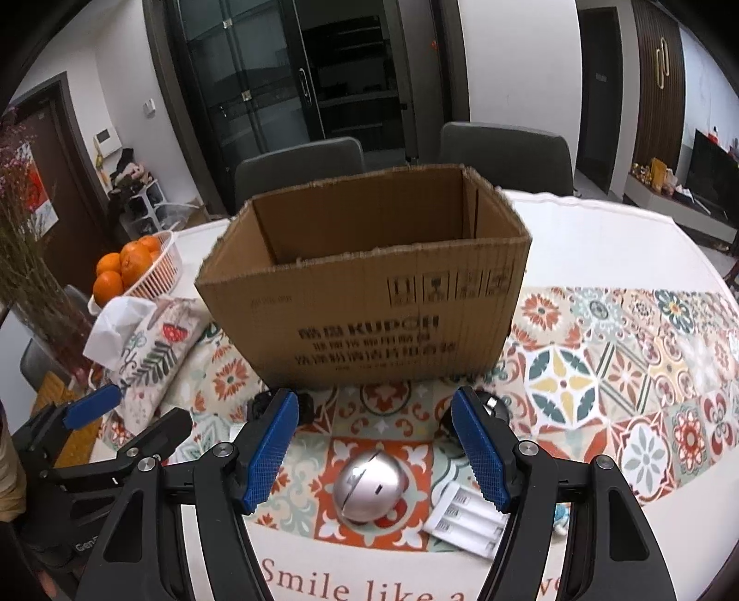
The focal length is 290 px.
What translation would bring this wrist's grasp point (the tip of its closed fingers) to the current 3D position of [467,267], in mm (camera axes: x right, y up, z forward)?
(53, 66, 27)

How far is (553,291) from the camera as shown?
0.31m

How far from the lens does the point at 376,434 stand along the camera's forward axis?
23.5 centimetres

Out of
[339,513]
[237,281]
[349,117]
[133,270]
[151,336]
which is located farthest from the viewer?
[349,117]

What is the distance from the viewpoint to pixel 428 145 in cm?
132.2

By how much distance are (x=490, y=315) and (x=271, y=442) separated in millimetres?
160

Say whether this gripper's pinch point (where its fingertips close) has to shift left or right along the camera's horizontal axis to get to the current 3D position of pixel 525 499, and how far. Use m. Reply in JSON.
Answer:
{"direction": "right", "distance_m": 0.037}

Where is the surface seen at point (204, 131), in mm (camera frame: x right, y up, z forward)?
(-977, 1073, 1159)

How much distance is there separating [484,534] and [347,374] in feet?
0.59

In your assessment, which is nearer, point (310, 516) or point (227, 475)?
point (227, 475)

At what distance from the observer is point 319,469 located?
220mm

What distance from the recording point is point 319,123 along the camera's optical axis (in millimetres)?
1157

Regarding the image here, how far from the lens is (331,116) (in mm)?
2504

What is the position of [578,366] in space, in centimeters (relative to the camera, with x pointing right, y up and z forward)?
(21.3, -5.0, 23.9)

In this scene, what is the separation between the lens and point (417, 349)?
0.710 feet

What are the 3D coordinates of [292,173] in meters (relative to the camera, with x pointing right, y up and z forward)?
(-0.197, 0.348, 0.601)

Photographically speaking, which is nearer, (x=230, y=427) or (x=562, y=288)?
(x=230, y=427)

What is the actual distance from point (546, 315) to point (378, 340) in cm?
21.6

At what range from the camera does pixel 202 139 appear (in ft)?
3.93

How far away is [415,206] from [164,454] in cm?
28.8

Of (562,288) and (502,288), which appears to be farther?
(562,288)

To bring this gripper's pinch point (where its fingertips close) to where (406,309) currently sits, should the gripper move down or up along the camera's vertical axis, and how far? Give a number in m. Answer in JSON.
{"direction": "up", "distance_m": 0.042}

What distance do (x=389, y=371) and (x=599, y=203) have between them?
0.61m

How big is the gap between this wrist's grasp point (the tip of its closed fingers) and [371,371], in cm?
11.5

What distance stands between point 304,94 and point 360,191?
126.7 cm

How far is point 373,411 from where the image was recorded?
0.25 metres

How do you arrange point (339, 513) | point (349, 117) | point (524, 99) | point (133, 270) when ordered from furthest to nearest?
1. point (349, 117)
2. point (524, 99)
3. point (133, 270)
4. point (339, 513)
